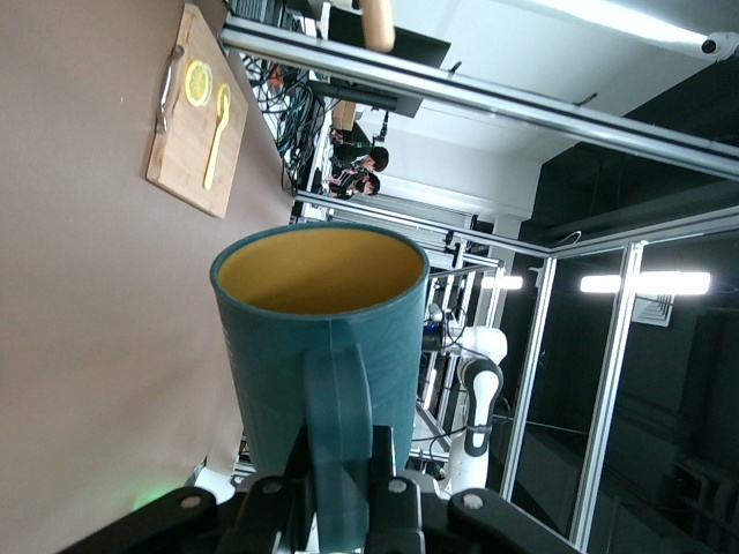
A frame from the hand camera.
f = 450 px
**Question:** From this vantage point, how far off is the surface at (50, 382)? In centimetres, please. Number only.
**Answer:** 46.8

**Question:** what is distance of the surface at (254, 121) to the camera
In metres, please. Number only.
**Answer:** 1.038

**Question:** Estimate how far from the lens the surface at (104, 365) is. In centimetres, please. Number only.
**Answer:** 57.6

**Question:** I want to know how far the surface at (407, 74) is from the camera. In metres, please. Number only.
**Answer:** 0.708

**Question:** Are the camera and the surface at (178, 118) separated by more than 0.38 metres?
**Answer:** yes

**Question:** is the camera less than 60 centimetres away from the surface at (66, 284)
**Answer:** yes

